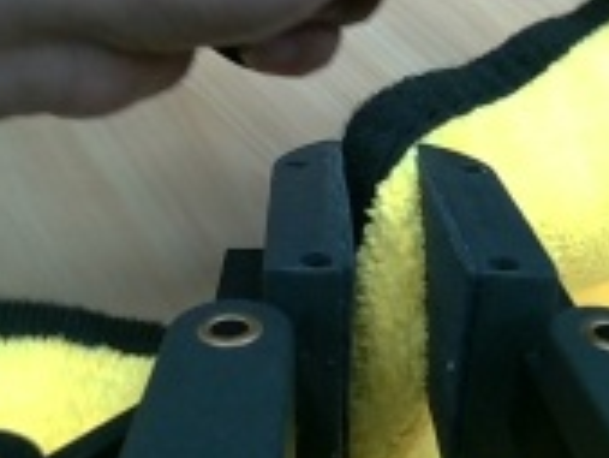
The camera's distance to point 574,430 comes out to 2.6 in.
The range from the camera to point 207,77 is 12.5 in.
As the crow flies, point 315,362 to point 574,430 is 1.0 in.
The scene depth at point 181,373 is 2.6 in.
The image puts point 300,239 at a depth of 3.4 in.
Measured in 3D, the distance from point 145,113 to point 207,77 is 1.3 in.
